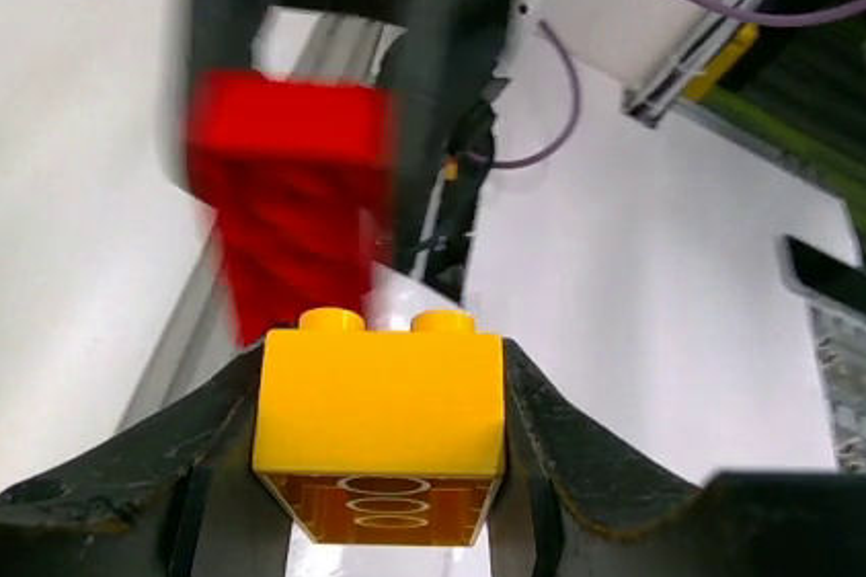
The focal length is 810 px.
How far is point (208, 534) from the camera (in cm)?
8.5
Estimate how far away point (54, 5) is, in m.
0.627
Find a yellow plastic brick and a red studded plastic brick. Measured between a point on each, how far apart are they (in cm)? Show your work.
Yellow plastic brick: pixel (376, 448), depth ≈ 10.3 cm
Red studded plastic brick: pixel (286, 155), depth ≈ 13.5 cm
Offset in the image plane ≈ 4.5 cm
Depth offset = 13.5 - 10.3 = 3.2 cm
Straight-line distance = √(offset in the image plane² + depth offset²) = √(4.5² + 3.2²) = 5.5 cm
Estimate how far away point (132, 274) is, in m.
0.525
